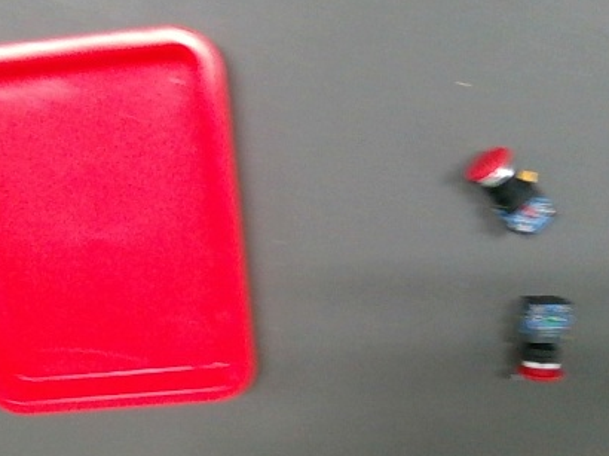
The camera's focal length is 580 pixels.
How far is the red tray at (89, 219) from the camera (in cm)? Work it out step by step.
Physical span ~ 33.6 cm
Edges: (59, 39), (99, 408)
Apparent span = sqrt((99 - 59)**2 + (408 - 39)**2) = 371 px
Depth = focal length * physical span / apparent span = 580 * 33.6 / 371 = 52.5 cm
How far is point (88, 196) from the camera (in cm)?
53.0
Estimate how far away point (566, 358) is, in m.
0.57
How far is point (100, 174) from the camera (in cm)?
52.3
